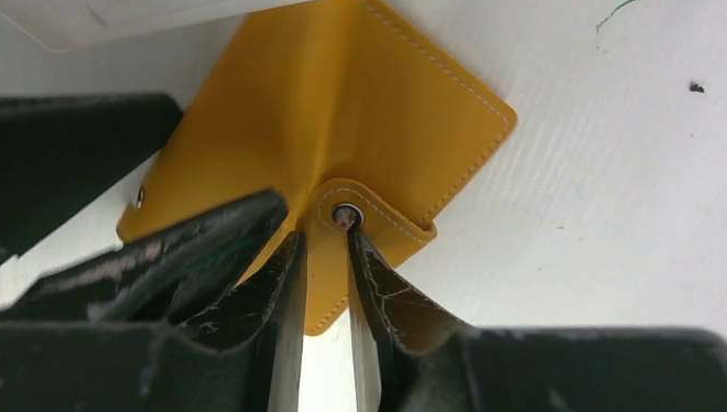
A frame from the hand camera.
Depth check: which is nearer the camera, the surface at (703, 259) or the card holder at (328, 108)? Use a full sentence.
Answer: Depth-wise, of the surface at (703, 259) and the card holder at (328, 108), the nearer is the card holder at (328, 108).
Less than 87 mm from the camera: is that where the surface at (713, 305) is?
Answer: no
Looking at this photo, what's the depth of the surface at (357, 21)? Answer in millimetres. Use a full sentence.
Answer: Looking through the camera, the surface at (357, 21) is about 130 mm away.
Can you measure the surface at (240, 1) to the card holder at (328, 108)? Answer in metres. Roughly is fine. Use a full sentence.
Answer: The distance of the surface at (240, 1) from the card holder at (328, 108) is about 0.04 m.
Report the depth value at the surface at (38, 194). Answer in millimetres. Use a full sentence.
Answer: The surface at (38, 194) appears at a camera distance of 115 mm.
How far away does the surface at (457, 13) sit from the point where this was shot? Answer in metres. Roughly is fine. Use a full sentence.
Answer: Along the camera's viewing axis, the surface at (457, 13) is 0.13 m out.
